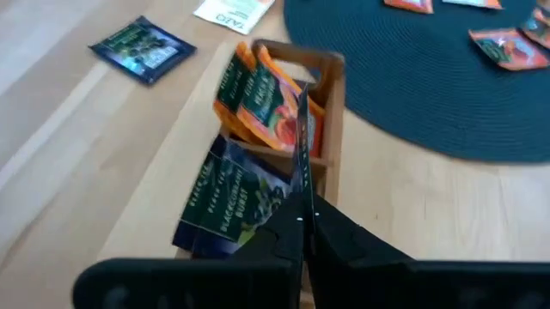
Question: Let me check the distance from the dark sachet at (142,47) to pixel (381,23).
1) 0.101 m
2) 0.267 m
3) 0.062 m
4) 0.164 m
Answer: 2

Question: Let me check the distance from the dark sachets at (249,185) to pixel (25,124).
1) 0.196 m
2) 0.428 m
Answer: 1

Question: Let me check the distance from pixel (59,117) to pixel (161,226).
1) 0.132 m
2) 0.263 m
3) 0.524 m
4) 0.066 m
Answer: 1

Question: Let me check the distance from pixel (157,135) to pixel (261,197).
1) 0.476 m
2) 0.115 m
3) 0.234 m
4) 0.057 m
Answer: 2

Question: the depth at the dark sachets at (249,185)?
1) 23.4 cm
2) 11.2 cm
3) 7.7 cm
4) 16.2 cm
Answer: 4

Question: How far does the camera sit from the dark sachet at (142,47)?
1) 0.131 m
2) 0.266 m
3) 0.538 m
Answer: 2

